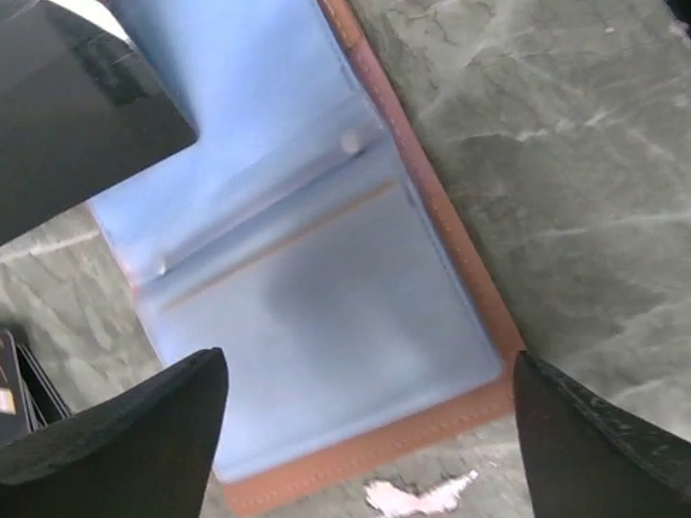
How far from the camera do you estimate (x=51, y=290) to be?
8.61 inches

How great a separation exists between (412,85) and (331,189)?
0.034 metres

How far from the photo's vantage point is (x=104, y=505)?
85 mm

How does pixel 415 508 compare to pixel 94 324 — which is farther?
pixel 94 324

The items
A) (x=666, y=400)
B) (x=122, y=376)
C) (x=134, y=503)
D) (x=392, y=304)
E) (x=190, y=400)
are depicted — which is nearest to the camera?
(x=134, y=503)

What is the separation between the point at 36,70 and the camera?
163mm

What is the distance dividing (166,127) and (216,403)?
0.080 meters

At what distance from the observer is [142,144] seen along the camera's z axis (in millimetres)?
176

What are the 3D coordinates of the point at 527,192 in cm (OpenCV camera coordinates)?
(4.4, -1.6, 14.7)

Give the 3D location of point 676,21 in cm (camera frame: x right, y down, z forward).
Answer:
(7.1, -5.1, 12.8)

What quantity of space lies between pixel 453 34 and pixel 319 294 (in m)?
0.075

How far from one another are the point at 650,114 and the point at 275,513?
0.159 meters

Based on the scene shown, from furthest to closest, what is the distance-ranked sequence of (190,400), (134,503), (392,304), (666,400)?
(392,304) > (666,400) > (190,400) > (134,503)

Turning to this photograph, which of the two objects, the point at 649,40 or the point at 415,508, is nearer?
the point at 649,40

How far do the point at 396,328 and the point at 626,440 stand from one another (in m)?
0.084

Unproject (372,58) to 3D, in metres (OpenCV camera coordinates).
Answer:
(0.007, -0.050, 0.157)

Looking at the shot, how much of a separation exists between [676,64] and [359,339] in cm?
10.2

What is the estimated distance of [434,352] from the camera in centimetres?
16.2

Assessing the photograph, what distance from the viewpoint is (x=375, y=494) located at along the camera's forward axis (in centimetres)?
17.9

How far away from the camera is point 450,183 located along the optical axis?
0.508 ft

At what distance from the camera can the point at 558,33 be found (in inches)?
5.46

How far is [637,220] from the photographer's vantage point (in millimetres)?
138

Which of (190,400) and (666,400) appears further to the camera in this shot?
(666,400)
